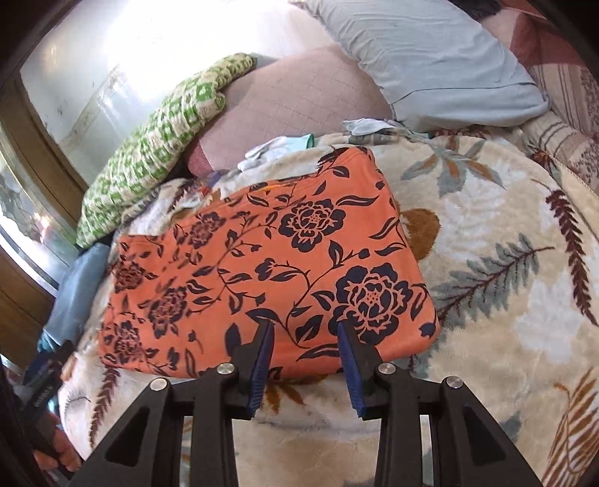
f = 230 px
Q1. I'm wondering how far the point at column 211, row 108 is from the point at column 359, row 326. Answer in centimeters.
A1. 48.2 centimeters

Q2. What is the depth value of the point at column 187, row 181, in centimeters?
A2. 51.0 centimeters

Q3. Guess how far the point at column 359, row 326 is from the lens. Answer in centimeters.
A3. 18.1 centimeters

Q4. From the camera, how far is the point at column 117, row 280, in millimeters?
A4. 304 millimeters

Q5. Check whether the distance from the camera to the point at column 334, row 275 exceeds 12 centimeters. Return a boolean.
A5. true

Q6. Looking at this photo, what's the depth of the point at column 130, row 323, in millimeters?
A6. 261 millimeters

